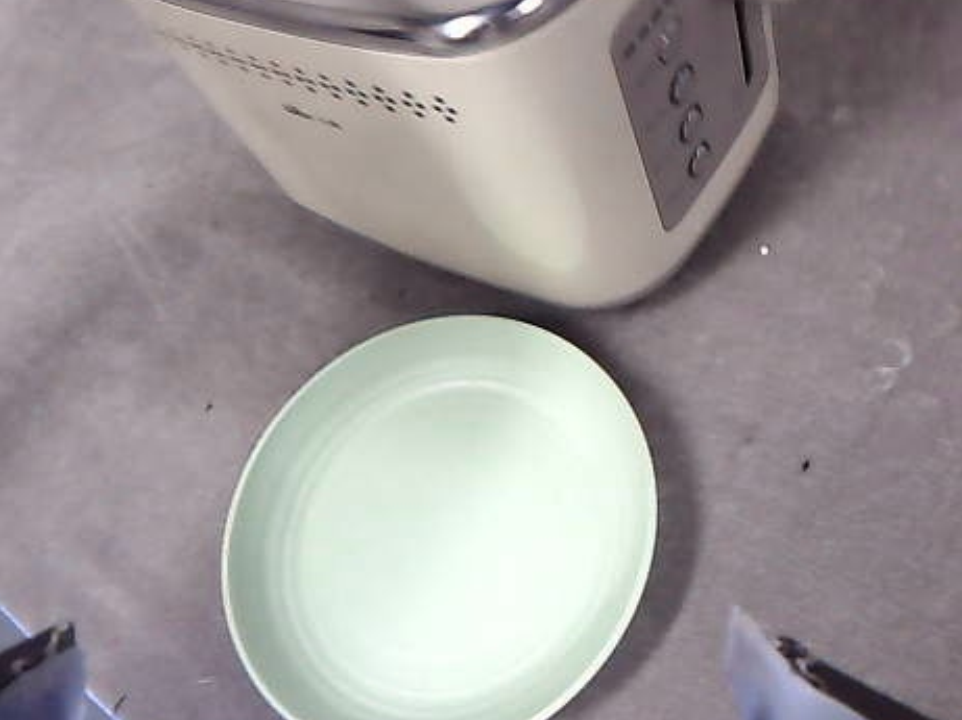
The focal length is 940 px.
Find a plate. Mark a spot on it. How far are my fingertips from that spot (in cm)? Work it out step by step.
Where the fingertips would meet: pixel (414, 650), depth ≈ 13.4 cm
Plate: pixel (441, 533), depth ≈ 41.4 cm
Ahead = object depth - fingertip depth = 41.4 - 13.4 = 28.0 cm
Right of the fingertips ≈ 1.2 cm
Down from the fingertips ≈ 0.3 cm
Total distance = √(ahead² + right² + down²) = √(28.0² + 1.2² + 0.3²) = 28.0 cm
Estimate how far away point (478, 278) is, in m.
0.441
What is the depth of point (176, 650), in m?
0.458
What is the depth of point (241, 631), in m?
0.416
